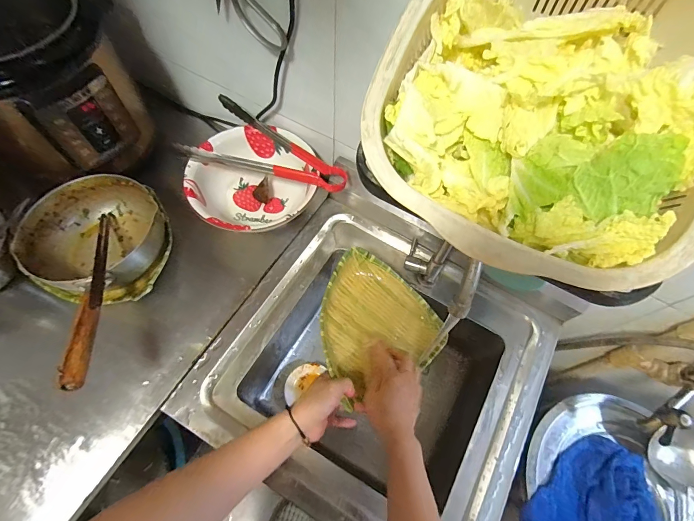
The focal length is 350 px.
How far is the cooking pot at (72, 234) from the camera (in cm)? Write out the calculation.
Endpoints: (9, 240), (171, 240)
Physical size ≈ 27.2 cm
Apparent size = 171 - 9 = 162 px
Distance from the camera = focal length * physical size / apparent size = 350 * 27.2 / 162 = 58.8 cm
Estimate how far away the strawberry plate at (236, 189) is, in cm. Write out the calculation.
Endpoints: (182, 189), (316, 189)
Physical size ≈ 25.1 cm
Apparent size = 316 - 182 = 134 px
Distance from the camera = focal length * physical size / apparent size = 350 * 25.1 / 134 = 65.6 cm
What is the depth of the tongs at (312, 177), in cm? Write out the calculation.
Endpoints: (218, 98), (348, 179)
Physical size ≈ 27.3 cm
Apparent size = sqrt((348 - 218)^2 + (179 - 98)^2) = 153 px
Distance from the camera = focal length * physical size / apparent size = 350 * 27.3 / 153 = 62.5 cm
